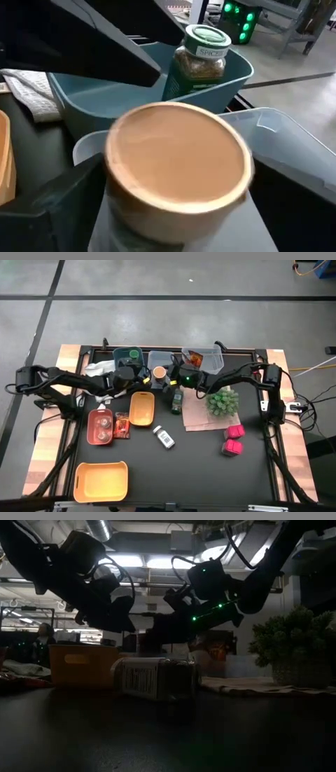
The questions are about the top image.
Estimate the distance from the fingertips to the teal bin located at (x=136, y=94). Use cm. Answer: The separation between the fingertips and the teal bin located at (x=136, y=94) measures 21.4 centimeters.
